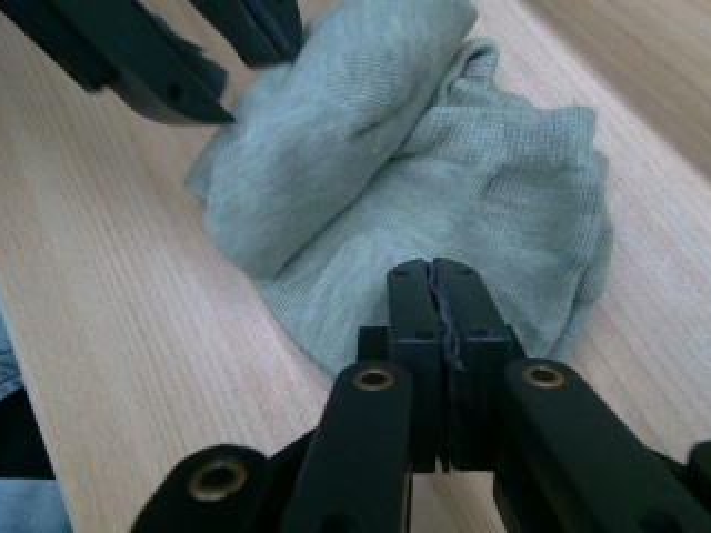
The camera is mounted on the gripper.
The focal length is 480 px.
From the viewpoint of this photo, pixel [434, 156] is 100 millimetres away.
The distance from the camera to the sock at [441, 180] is 100 millimetres.
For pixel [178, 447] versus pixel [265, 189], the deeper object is pixel [178, 447].
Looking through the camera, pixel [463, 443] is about 66 millimetres away.
